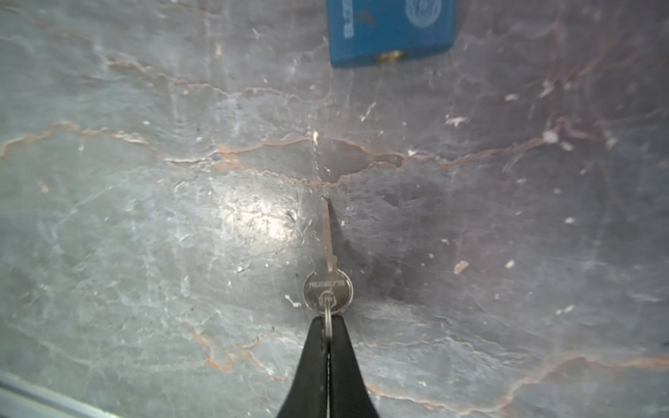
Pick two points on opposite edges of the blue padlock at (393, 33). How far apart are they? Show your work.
True span ≈ 3.6 cm
Edges: (329, 33), (454, 33)
Span in pixels = 454 - 329 = 125 px
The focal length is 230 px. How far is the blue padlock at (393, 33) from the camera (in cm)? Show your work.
Distance from the camera = focal length · true span / span in pixels = 230 · 3.6 / 125 = 6.6 cm
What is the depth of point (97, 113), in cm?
9.7
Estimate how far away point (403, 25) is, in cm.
6.7
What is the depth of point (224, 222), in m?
0.103
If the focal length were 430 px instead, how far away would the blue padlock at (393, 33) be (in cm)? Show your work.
Distance from the camera = focal length · true span / span in pixels = 430 · 3.6 / 125 = 12.4 cm
